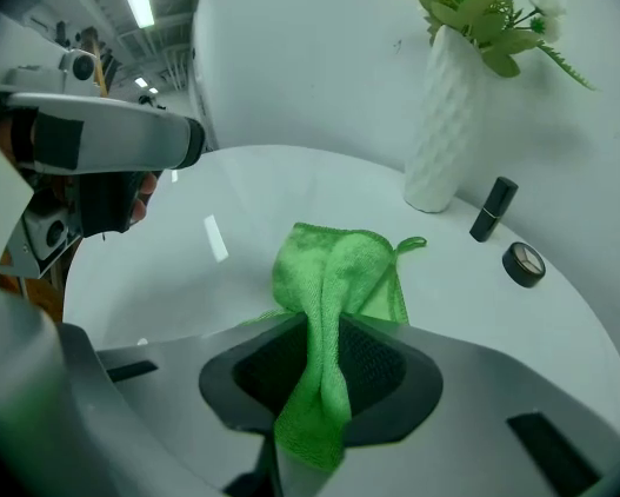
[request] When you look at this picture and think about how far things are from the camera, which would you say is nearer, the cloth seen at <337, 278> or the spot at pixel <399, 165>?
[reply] the cloth seen at <337, 278>
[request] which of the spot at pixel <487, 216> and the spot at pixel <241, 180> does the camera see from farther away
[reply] the spot at pixel <241, 180>
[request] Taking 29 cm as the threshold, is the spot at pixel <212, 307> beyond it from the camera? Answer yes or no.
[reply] no
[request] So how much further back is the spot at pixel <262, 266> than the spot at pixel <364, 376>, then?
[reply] 9 cm
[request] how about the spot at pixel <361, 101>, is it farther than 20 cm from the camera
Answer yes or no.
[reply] yes
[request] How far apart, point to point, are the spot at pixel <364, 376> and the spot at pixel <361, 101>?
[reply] 40 cm
